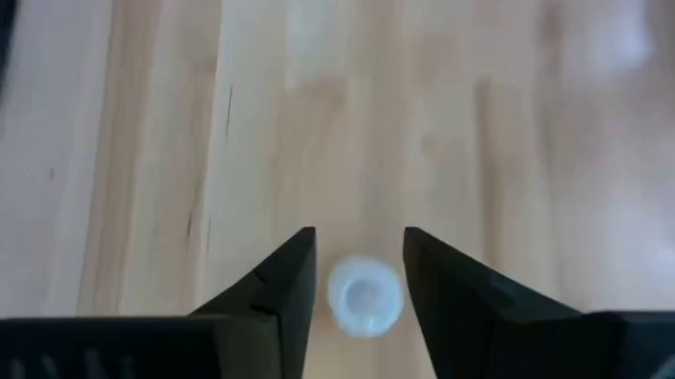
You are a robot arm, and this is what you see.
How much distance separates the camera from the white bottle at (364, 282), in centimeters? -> That's 20.0 cm.
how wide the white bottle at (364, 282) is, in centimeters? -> The white bottle at (364, 282): about 4.3 cm.
